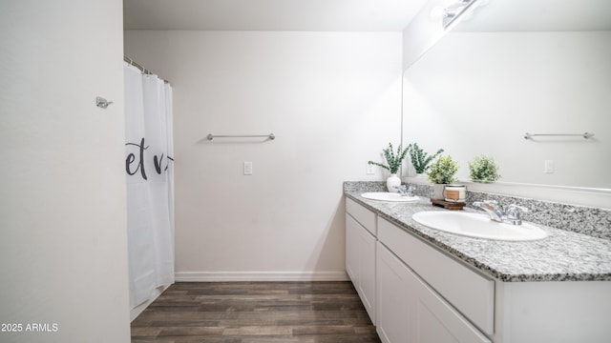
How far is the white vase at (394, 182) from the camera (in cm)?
192.9
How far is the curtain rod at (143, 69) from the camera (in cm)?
170.5
